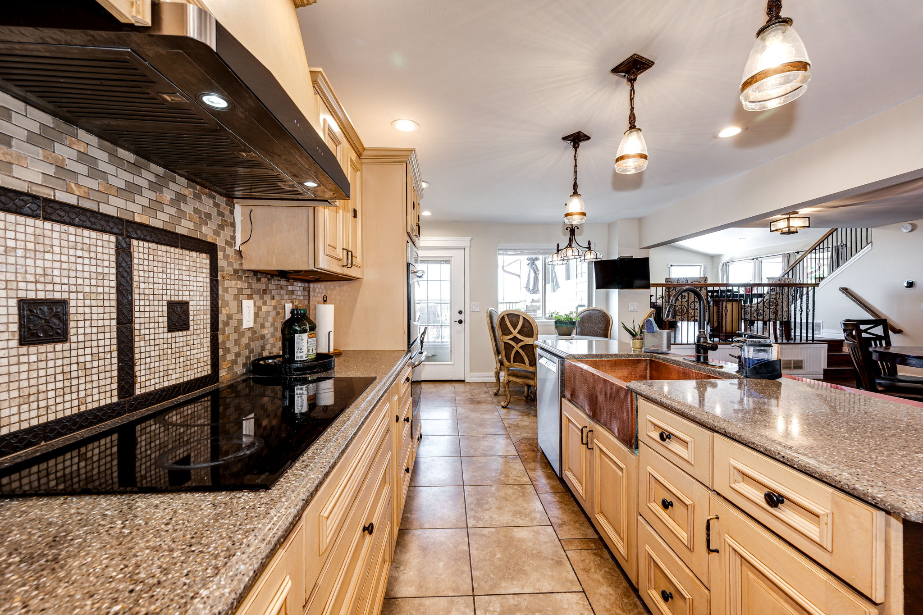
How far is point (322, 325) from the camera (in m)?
2.16
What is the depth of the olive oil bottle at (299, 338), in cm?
168.0
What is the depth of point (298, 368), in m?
1.60
